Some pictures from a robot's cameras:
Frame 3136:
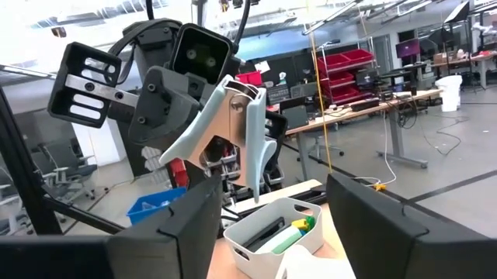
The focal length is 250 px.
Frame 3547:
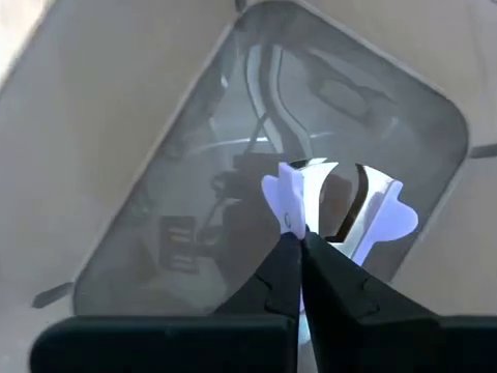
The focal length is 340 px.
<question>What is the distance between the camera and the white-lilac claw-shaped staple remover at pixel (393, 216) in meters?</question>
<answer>Around 0.12 metres.</answer>
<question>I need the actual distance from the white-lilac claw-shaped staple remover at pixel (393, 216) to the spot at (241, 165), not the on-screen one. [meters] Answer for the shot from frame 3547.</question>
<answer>They're about 0.07 metres apart.</answer>
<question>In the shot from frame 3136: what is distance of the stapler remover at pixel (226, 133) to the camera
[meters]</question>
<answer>Its depth is about 0.11 metres.</answer>
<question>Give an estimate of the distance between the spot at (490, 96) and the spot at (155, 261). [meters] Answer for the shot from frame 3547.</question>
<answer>My estimate is 0.17 metres.</answer>
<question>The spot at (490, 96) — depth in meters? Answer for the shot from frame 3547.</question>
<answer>Around 0.15 metres.</answer>
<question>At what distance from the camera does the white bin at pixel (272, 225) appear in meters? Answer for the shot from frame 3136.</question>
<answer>Looks like 0.61 metres.</answer>
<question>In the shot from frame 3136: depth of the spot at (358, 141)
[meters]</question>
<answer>Estimated at 4.12 metres.</answer>
